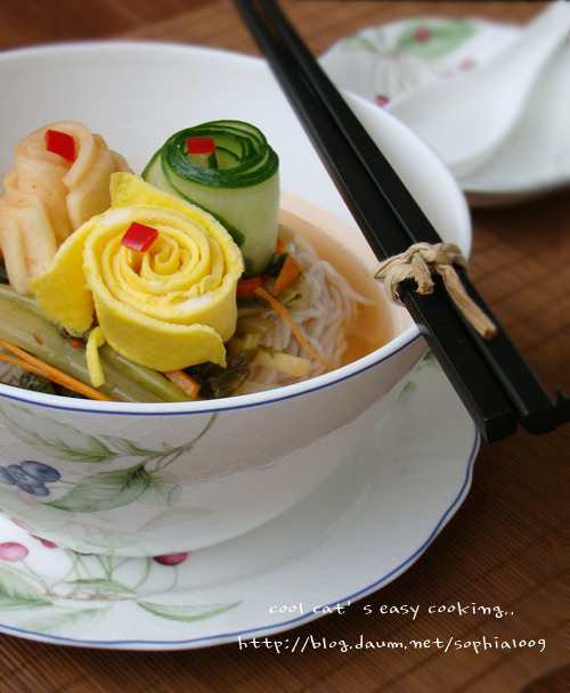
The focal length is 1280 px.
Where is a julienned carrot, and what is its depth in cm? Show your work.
Pixel: (291, 323)
Edges: (259, 287), (327, 367)
Span in the image = √((327 - 259)² + (367 - 287)²) = 105 px
True span ≈ 2.7 cm
Distance = focal length × true span / span in the image = 1280 × 2.7 / 105 = 32.9 cm
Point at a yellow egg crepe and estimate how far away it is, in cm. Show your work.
Pixel: (151, 280)
Edges: (59, 249), (235, 310)
Span in the image = √((235 - 59)² + (310 - 249)²) = 186 px
True span ≈ 4.4 cm
Distance = focal length × true span / span in the image = 1280 × 4.4 / 186 = 30.3 cm
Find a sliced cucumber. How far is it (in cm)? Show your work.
Pixel: (227, 185)
Edges: (179, 131), (276, 239)
Span in the image = √((276 - 179)² + (239 - 131)²) = 145 px
True span ≈ 3.6 cm
Distance = focal length × true span / span in the image = 1280 × 3.6 / 145 = 31.8 cm
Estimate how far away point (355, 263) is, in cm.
38.2
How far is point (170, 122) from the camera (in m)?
0.391
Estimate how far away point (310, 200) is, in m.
0.393
